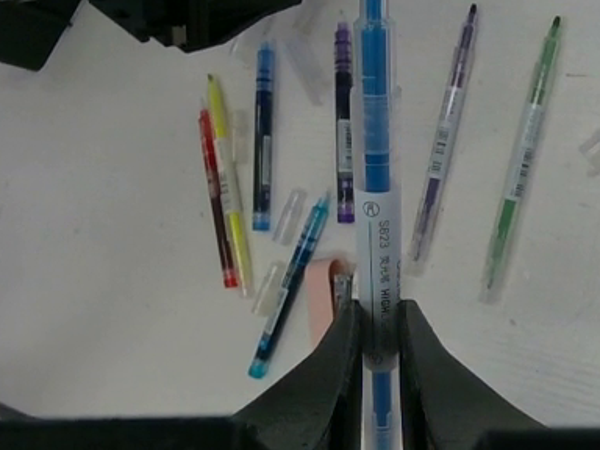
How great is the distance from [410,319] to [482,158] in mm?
196

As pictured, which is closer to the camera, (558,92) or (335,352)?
(335,352)

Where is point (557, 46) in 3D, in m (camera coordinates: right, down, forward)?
(0.126, -0.088, 0.287)

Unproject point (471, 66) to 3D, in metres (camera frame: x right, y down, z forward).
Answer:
(0.089, -0.083, 0.312)

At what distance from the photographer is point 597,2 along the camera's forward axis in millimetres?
277

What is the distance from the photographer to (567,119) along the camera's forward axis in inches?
11.15

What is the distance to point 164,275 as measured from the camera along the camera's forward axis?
42.9 cm

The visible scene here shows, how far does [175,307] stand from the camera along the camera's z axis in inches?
16.62

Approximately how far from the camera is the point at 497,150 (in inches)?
11.92

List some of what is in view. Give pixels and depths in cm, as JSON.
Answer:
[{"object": "blue highlighter", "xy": [377, 138], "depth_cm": 12.3}, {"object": "teal pen", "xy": [288, 288], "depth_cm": 36.5}]

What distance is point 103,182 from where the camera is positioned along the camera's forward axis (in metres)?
0.467

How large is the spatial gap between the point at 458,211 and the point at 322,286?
0.083 m

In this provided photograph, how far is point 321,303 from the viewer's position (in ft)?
1.089

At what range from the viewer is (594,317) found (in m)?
0.272

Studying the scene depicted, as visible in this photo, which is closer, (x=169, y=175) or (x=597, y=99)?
(x=597, y=99)

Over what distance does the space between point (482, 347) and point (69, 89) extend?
365 mm

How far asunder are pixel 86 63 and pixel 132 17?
0.227 m
